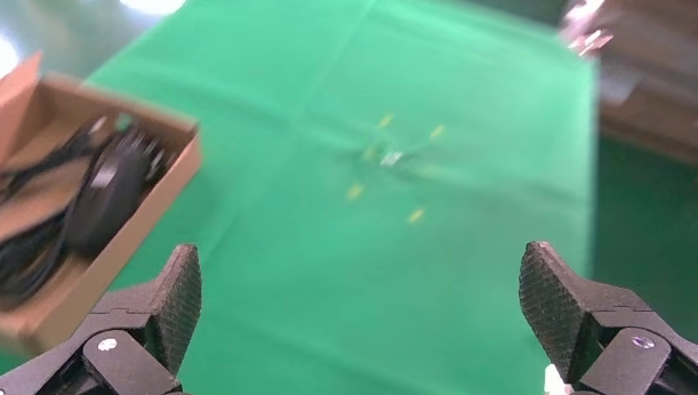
Query: Is distance camera to the spot at <338, 389> smaller than 80 cm?
Result: Yes
Query: Which of the spot at <680, 32> and the spot at <363, 128> is at the front, depth-wise? Tell me briefly.
Result: I'd say the spot at <363, 128>.
Query: Compute the norm of the vector from the spot at <404, 175> to the spot at <162, 161>. No need to be exact. Tell me briefly.
Result: approx 24 cm
